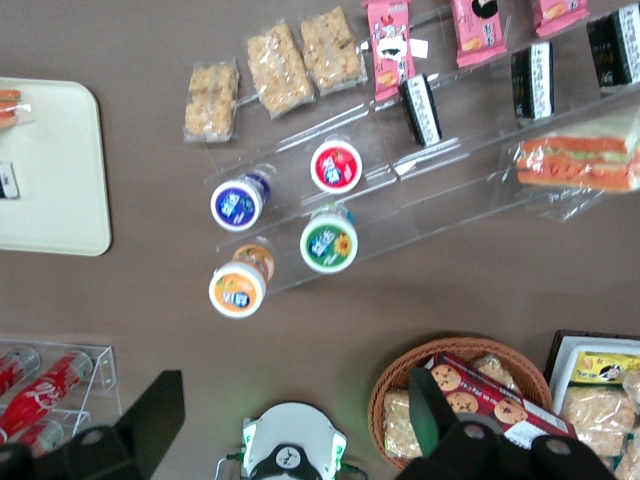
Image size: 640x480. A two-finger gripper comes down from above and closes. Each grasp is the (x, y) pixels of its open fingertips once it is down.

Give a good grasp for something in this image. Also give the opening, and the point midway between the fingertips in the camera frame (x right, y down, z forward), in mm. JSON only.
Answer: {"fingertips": [[304, 158], [369, 172]], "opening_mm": 75, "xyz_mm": [14, -85, 438]}

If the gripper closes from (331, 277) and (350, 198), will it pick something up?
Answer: Yes

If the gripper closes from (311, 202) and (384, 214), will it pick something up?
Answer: No

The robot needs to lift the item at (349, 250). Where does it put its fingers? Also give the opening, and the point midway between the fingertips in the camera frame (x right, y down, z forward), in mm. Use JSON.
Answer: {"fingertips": [[293, 231], [366, 241]], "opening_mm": 76, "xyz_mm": [6, -4, 399]}

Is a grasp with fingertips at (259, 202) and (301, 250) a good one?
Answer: No

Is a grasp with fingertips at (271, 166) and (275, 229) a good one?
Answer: No

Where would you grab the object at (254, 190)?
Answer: [[222, 174], [262, 226]]

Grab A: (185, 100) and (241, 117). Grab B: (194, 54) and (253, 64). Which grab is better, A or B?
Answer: A

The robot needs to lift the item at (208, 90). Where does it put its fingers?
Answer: [[184, 101], [243, 106]]

